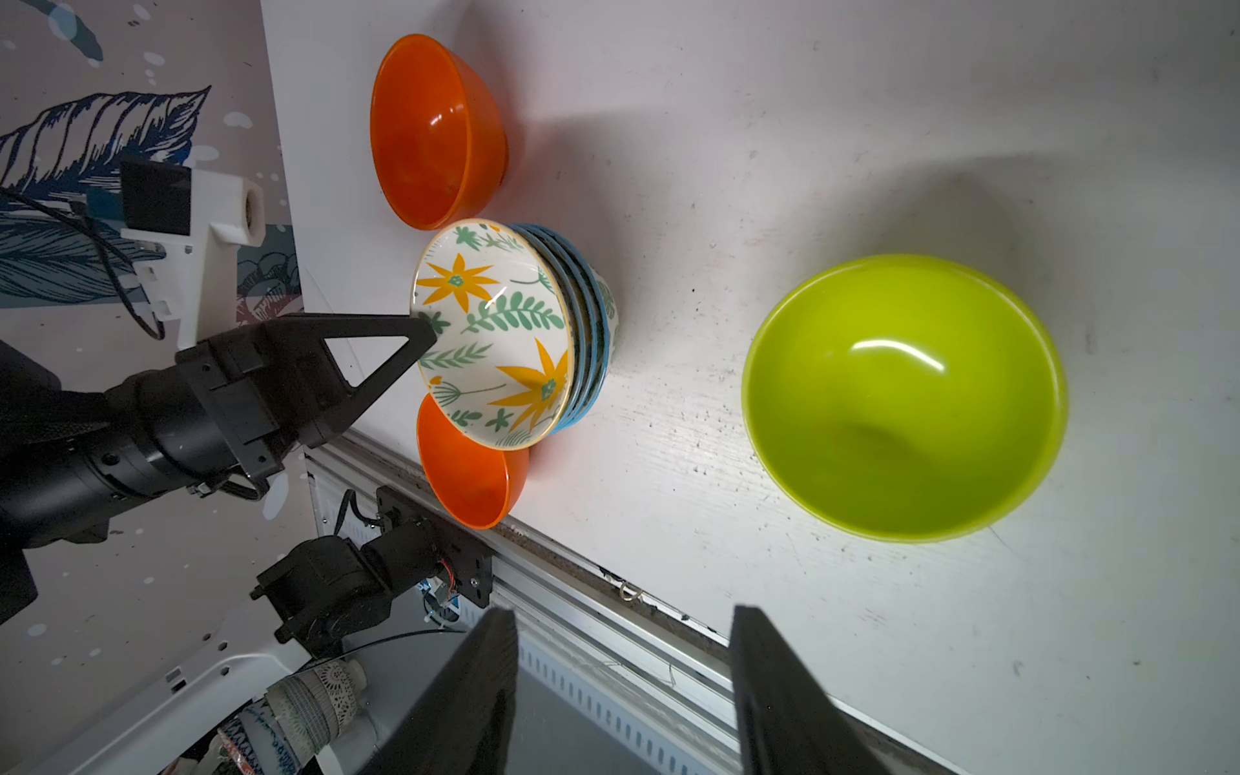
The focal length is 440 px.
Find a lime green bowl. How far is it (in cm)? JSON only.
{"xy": [906, 391], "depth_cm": 20.9}
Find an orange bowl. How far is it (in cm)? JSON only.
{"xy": [436, 130], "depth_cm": 32.7}
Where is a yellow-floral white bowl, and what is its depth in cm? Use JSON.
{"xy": [497, 369], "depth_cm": 28.4}
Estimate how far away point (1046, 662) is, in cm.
21.0
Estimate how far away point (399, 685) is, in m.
0.630
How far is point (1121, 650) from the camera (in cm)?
19.5
